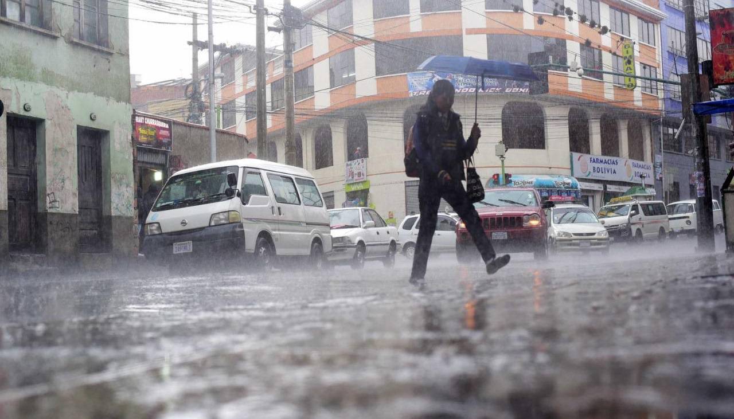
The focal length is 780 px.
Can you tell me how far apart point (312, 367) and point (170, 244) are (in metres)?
10.3

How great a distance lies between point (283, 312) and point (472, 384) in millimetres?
2439

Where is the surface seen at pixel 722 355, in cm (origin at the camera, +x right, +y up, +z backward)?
(112, -46, -246)

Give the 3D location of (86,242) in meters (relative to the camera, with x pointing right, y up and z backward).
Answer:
(-6.14, -0.71, -16.98)

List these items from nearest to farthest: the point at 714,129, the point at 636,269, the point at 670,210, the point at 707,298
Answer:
the point at 707,298, the point at 636,269, the point at 670,210, the point at 714,129

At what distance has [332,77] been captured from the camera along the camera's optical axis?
4072cm

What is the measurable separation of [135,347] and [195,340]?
0.26 metres

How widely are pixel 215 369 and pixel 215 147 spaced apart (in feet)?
81.1

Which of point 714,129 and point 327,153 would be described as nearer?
point 327,153

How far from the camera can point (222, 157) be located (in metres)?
27.9

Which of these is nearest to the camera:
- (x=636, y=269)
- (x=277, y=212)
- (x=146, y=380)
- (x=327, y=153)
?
(x=146, y=380)

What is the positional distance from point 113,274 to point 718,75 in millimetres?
13279

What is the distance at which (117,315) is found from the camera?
15.3 ft

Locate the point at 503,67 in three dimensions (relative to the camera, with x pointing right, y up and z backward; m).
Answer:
(2.74, 2.84, -15.55)

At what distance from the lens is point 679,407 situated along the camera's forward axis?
1.76m

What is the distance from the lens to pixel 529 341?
2846mm

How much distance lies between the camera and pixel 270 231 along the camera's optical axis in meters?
12.7

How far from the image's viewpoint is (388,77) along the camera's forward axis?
37.8 meters

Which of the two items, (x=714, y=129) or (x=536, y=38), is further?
(x=714, y=129)

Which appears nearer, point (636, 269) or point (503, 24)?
point (636, 269)

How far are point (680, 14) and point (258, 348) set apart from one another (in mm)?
54946

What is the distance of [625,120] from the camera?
45.9 metres

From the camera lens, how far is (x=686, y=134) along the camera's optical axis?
172 ft
